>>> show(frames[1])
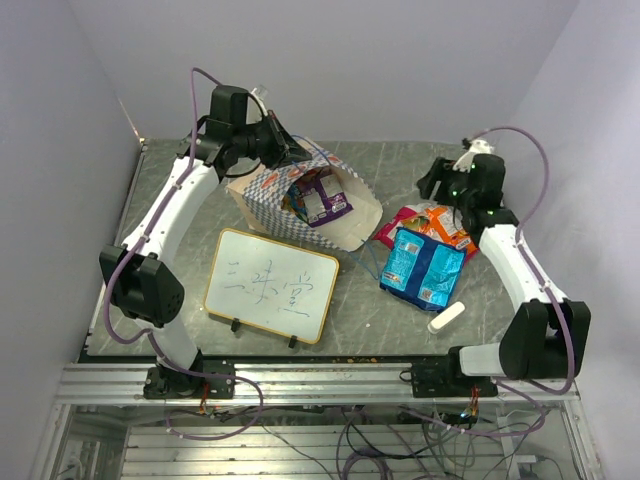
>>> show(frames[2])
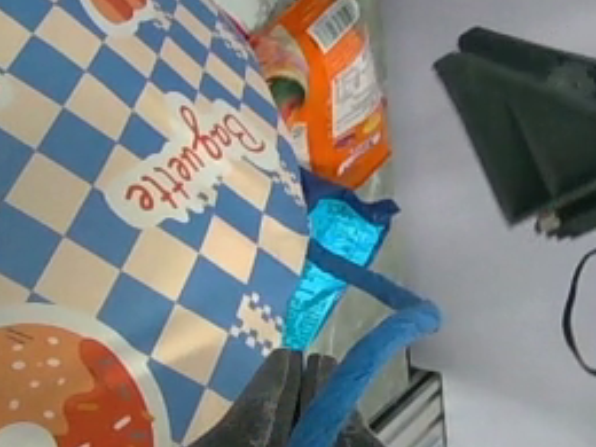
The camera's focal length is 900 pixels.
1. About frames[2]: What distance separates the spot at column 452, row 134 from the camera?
About 32.2 inches
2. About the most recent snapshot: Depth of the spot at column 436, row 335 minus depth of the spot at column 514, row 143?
About 19.9 inches
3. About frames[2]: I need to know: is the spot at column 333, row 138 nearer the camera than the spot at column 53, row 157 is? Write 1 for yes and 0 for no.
0
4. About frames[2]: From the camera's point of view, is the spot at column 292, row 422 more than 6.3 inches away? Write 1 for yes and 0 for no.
0
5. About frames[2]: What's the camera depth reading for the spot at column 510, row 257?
About 32.4 inches
